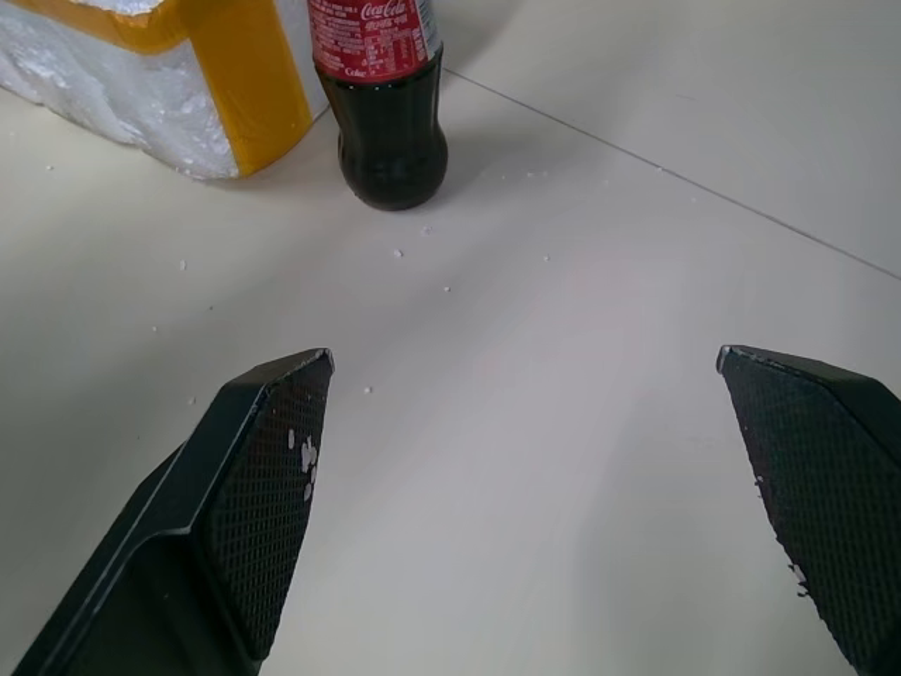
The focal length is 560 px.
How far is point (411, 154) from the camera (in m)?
0.265
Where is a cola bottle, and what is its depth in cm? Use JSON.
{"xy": [376, 48], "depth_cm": 21.4}
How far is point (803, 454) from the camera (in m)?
0.077
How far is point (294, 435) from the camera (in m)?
0.081
